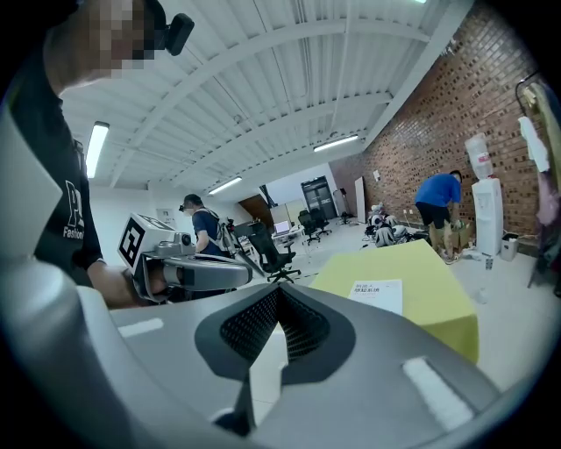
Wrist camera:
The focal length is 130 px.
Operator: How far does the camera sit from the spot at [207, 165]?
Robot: ~2.63 m
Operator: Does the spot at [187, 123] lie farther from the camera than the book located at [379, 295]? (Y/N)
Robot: Y
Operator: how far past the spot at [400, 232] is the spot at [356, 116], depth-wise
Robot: ~0.33 m
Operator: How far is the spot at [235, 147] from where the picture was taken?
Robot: ~2.43 m
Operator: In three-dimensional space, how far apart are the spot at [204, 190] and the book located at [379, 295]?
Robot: ~5.10 m
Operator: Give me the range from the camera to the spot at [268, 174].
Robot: ~4.28 m
